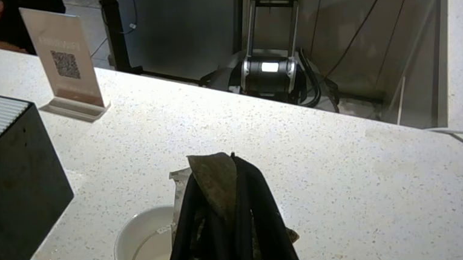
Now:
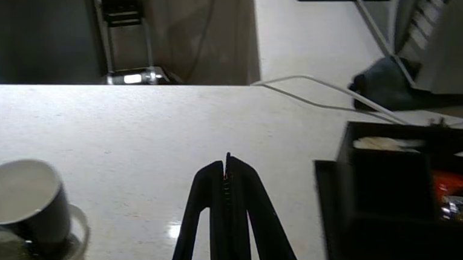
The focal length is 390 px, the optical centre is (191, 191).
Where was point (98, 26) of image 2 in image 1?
[242, 1]
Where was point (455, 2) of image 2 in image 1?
out of view
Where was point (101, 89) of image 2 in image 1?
[251, 102]
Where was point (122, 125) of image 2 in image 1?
[272, 155]
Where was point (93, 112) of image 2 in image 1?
[241, 131]
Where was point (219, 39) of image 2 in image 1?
[373, 30]
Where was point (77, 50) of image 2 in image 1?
[214, 23]
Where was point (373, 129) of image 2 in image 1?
out of view
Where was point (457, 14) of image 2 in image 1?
out of view
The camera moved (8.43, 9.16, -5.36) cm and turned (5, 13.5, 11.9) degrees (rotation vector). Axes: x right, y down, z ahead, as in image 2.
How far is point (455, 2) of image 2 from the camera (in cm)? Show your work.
Same point in image 1: out of view, so can't triangulate
Estimated depth ≈ 46.2 cm
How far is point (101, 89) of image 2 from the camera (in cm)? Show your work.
Same point in image 1: (251, 102)
Lens distortion: small
Without the rotation = (251, 102) rotated by (-5, -13.5, -11.9) degrees = (143, 137)
Disparity in y = 137 - 89 = 48 px
Pixels from centre = 137 - 191 = -54 px
Depth = (focal length * move down - pixels from centre * move ahead) / disparity = (390 * 9.16 - (-54) * (-5.36)) / 48 = (3572.4 - 289.44) / 48 = 3282.96 / 48 = 68.4 cm
